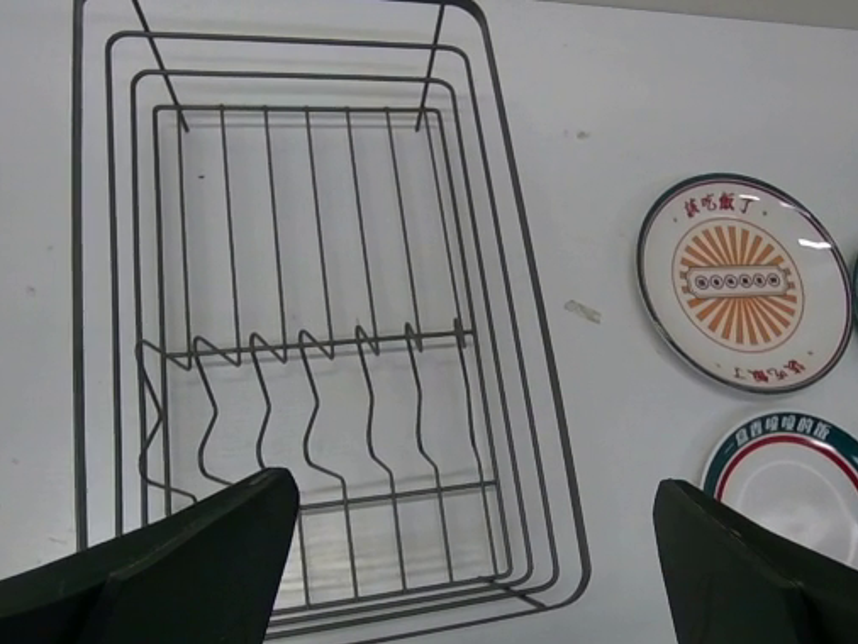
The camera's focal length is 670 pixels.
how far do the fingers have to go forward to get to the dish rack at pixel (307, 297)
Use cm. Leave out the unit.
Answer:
28.6
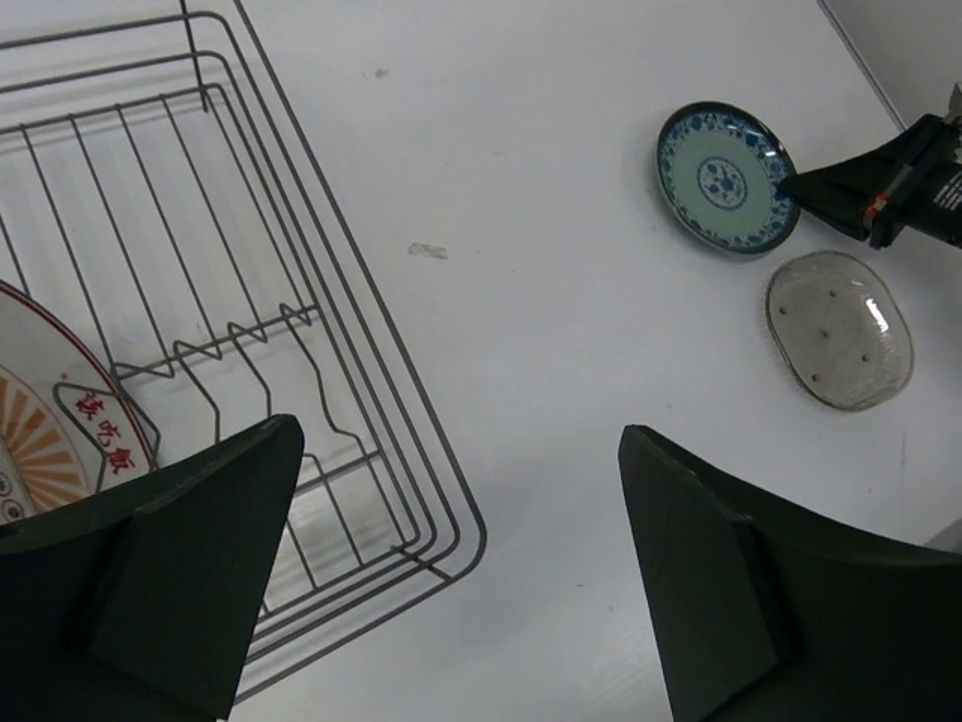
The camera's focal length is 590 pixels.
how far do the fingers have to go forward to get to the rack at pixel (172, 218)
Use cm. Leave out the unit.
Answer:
26.4
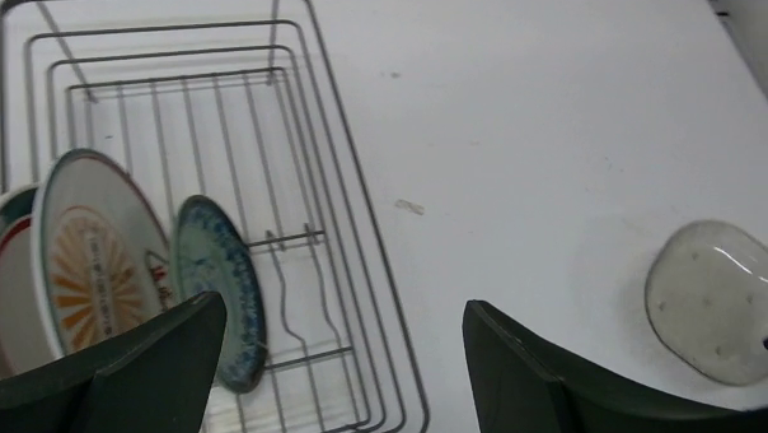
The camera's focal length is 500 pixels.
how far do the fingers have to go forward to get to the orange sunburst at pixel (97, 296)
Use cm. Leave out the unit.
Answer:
9.4
